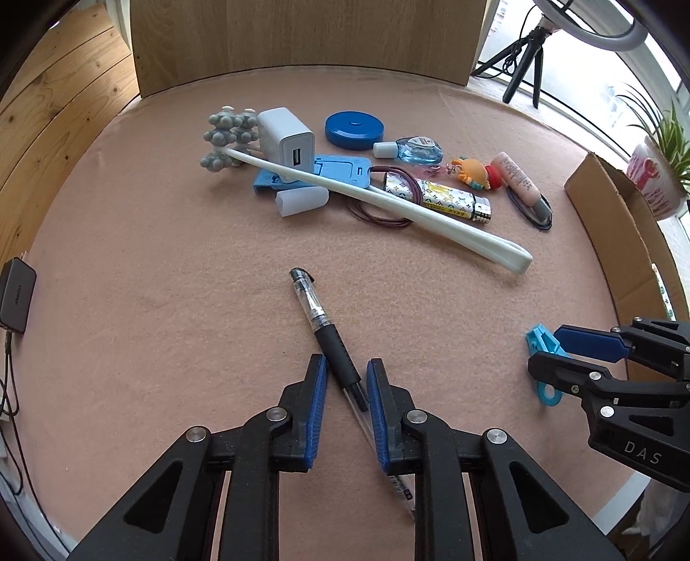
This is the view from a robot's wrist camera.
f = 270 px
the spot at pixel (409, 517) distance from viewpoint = 9.7 cm
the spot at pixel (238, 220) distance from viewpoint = 15.5 cm
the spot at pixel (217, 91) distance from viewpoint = 23.5 cm
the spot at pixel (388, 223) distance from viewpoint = 16.0 cm
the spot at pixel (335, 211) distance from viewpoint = 16.3 cm
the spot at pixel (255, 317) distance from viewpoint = 13.2 cm
